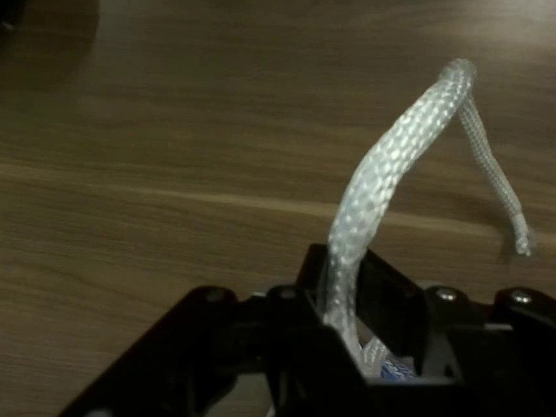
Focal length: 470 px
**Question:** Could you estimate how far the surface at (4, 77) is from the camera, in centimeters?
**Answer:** around 45.7 centimeters

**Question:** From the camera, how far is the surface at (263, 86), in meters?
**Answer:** around 0.451 meters

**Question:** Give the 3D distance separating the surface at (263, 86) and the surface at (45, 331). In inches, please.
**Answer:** around 13.2 inches

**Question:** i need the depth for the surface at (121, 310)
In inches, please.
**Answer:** around 18.7 inches

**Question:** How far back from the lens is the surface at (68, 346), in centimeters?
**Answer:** around 48.0 centimeters

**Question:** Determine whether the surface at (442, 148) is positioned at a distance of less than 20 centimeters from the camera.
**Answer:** no

